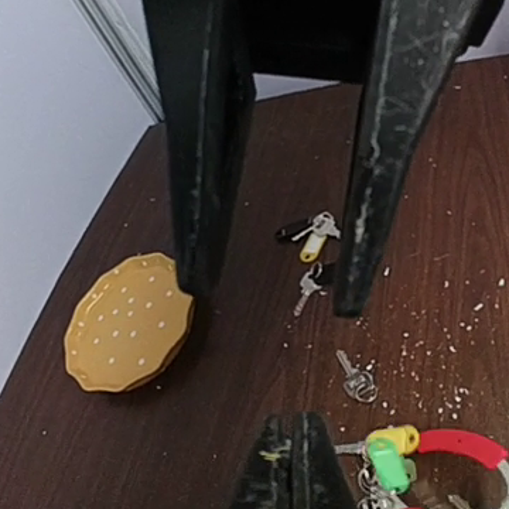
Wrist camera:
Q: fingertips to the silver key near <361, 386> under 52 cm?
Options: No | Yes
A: Yes
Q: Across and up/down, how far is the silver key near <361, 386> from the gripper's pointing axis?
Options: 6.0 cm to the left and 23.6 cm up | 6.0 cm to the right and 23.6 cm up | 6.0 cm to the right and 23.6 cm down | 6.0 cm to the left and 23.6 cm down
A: 6.0 cm to the right and 23.6 cm down
